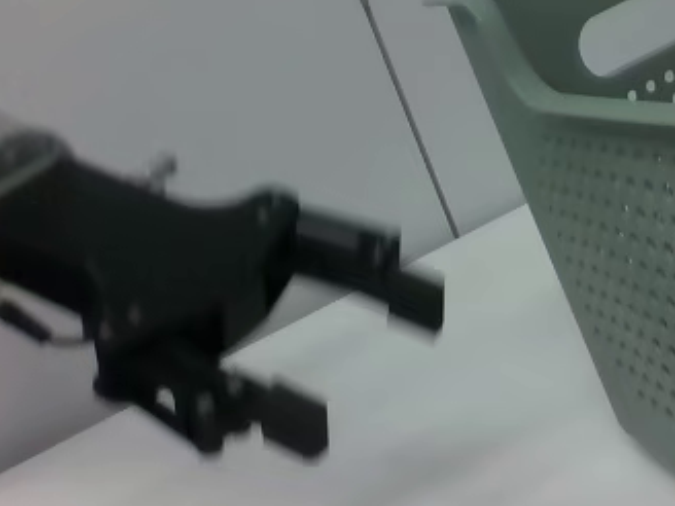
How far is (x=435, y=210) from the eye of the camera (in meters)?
0.821

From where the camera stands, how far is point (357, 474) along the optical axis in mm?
572

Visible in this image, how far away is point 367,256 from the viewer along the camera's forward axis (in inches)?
17.85

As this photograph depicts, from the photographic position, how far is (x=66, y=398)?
78.7 cm

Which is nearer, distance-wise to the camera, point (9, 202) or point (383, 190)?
point (9, 202)

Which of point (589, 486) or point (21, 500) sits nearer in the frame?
point (589, 486)

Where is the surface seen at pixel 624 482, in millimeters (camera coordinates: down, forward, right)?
(88, 475, 109)

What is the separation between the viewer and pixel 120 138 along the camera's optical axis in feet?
2.493

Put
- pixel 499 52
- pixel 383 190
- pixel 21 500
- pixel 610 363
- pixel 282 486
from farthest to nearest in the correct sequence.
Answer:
pixel 383 190 > pixel 21 500 > pixel 282 486 > pixel 610 363 > pixel 499 52

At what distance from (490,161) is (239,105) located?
172 mm

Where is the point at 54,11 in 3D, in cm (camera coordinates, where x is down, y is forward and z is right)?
(-14.0, 73.4, -16.3)

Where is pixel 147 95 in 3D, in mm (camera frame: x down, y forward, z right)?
(-95, 758, -114)

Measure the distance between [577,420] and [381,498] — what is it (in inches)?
3.55

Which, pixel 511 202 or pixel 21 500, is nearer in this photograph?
pixel 21 500

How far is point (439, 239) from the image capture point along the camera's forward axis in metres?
0.826

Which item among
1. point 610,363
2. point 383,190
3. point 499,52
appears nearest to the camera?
point 499,52

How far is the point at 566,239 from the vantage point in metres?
0.440

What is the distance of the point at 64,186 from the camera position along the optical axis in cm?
43.6

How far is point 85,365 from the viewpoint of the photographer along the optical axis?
78.5 cm

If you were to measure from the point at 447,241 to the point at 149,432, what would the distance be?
0.234m

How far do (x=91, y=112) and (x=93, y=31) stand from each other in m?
0.047

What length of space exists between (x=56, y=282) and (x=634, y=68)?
24.7 cm

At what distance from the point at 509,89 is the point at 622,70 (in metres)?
0.125
